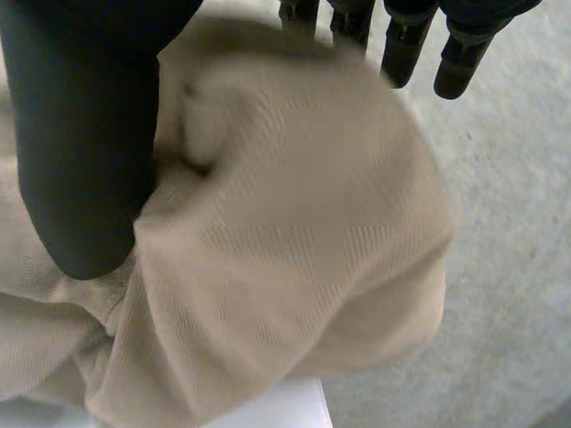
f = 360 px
- Which one's further back, point (513, 334) or point (477, 200)?
- Point (513, 334)
- Distance of point (560, 410) from the lens? I need it in centimetres. Roughly is fine.
- About 86 centimetres
- Estimate the camera's range to point (562, 131). I need it in centimetres. Roughly is fine.
- About 57 centimetres
- distance camera point (426, 418)
I need it in centimetres. Roughly is fine.
- About 82 centimetres
- Is point (451, 144) nearer to the point the photo was taken from than point (525, 292)?
- Yes
- Estimate the real-world distance between point (560, 410) and point (451, 144). I need it in centimetres. Roughly is fine.
- About 76 centimetres
